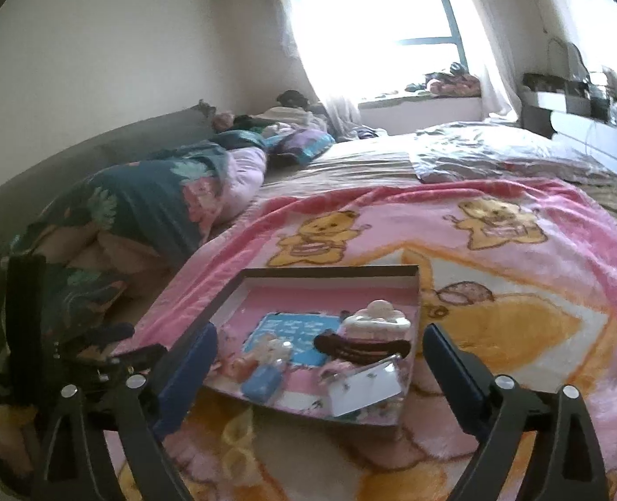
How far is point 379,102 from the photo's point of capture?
2.384 m

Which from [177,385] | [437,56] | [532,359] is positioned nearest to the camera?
[177,385]

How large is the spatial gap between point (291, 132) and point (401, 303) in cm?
134.8

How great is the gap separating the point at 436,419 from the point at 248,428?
17.4 cm

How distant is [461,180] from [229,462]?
0.742 m

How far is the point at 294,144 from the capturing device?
1312 millimetres

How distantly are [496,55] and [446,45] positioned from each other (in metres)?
0.829

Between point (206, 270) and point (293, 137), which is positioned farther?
point (293, 137)

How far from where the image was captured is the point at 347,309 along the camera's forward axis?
362mm

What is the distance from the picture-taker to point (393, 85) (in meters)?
2.423

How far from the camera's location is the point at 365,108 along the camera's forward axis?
2.458 meters

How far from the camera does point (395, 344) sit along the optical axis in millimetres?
255

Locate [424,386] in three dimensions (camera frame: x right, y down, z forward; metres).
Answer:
(0.116, 0.138, 0.229)

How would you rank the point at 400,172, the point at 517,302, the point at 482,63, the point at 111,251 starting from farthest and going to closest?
the point at 482,63, the point at 400,172, the point at 111,251, the point at 517,302

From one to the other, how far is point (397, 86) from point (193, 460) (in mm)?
3171

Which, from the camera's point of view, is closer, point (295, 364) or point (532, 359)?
point (532, 359)

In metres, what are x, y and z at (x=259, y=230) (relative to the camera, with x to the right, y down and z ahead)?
(-0.124, -0.051, 0.679)

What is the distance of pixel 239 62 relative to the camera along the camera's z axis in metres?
2.467

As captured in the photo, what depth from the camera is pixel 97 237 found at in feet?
1.849

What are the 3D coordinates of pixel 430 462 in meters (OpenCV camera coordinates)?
(0.101, 0.180, 0.157)

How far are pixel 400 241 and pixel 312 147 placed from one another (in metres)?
1.056

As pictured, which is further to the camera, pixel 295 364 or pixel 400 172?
pixel 400 172

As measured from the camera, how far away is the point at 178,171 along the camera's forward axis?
60.0 centimetres
